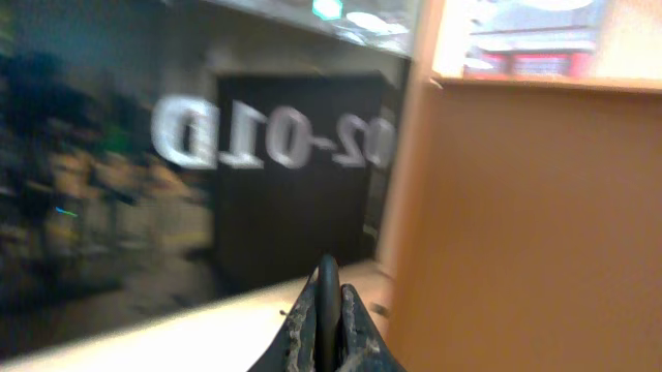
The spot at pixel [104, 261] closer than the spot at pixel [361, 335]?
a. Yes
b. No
b
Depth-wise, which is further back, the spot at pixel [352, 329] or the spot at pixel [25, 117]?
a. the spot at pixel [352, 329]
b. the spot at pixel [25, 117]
b
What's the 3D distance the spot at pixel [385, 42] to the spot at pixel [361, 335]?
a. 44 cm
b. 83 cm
b
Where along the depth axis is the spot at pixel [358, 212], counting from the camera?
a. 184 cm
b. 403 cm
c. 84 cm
c
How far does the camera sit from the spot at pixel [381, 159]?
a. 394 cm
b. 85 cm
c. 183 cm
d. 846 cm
b
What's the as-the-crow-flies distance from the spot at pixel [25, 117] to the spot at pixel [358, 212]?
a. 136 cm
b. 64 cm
b
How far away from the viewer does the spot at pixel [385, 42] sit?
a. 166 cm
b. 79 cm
b
